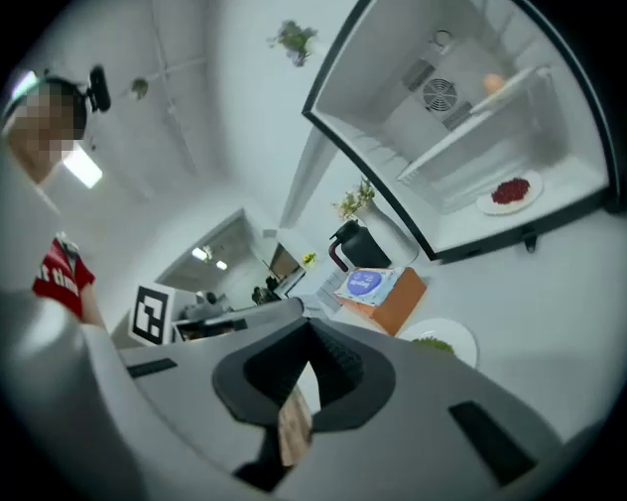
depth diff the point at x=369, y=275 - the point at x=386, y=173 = 10 centimetres
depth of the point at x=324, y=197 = 128 centimetres
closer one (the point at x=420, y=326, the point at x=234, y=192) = the point at x=420, y=326
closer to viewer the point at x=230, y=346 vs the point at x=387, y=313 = the point at x=230, y=346
